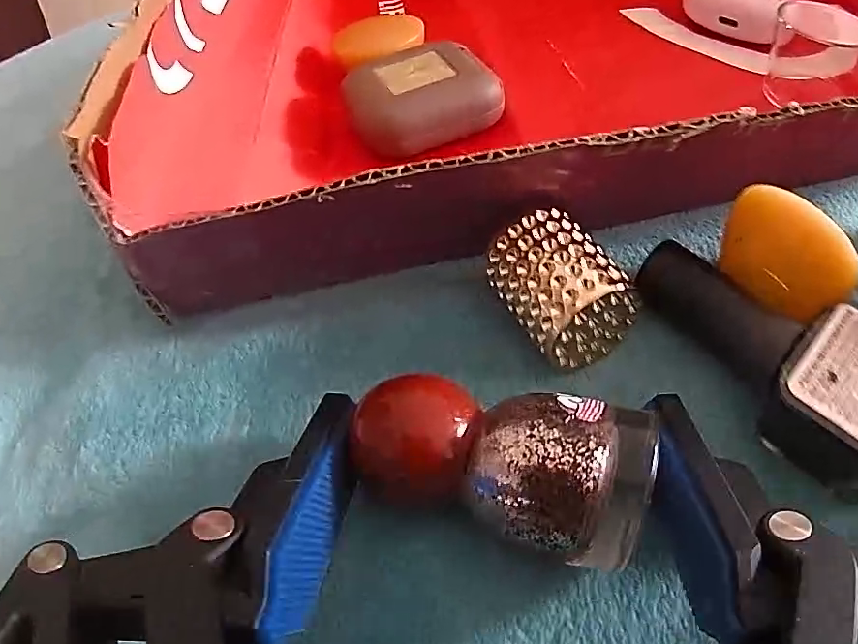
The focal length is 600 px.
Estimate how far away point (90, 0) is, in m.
1.094
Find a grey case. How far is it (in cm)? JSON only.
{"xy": [421, 97], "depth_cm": 18.3}
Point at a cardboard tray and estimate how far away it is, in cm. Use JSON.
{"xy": [599, 178], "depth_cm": 13.8}
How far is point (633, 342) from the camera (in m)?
0.138
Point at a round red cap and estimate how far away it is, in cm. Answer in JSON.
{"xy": [415, 441], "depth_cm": 10.0}
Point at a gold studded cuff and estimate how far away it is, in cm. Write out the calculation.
Position in the image: (560, 286)
Endpoints: (511, 222), (612, 351)
Size in pixels = sqrt((612 - 511)^2 + (351 - 222)^2) = 164 px
True size: about 3.7 cm
Distance from the camera = focal length * true size / size in pixels = 600 * 3.7 / 164 = 13.5 cm
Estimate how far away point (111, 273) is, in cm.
16.7
